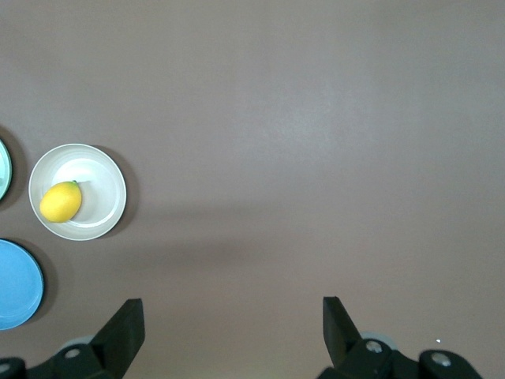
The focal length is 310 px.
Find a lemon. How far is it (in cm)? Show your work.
Pixel: (60, 203)
Opposite edges: (53, 186), (69, 219)
Size in the image = √((69 - 53)² + (219 - 186)²) = 37 px
Physical size ≈ 6.9 cm
Distance = focal length · physical size / size in the image = 310 · 6.9 / 37 = 57.8 cm
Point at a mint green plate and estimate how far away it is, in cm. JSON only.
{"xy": [5, 167], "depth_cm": 61.3}
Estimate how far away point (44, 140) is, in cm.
62.4
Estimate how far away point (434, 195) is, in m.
0.630
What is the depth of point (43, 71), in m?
0.610
